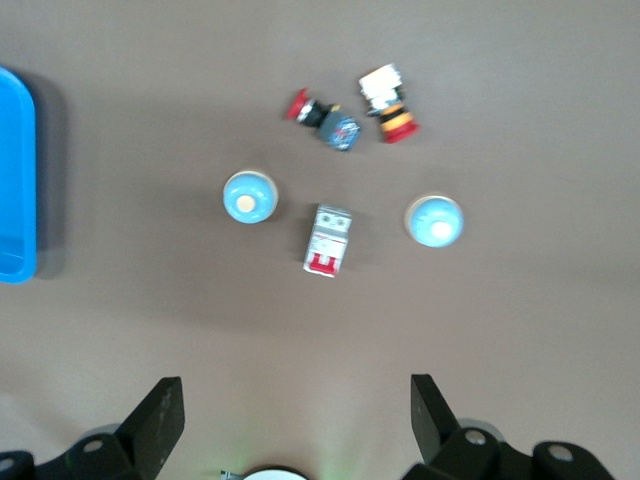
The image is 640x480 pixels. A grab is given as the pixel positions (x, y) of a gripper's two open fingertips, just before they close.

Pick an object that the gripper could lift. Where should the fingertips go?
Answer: [[224, 172], [279, 216]]

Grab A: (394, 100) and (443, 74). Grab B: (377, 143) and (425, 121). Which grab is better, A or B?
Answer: B

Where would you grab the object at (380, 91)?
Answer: [[368, 66], [395, 145]]

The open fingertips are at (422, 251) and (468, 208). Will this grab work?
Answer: Yes

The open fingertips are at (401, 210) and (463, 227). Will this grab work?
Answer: Yes

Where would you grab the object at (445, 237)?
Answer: [[405, 238], [462, 198]]

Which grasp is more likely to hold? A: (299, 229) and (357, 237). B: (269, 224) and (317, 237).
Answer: A

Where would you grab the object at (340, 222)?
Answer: [[303, 233], [351, 245]]

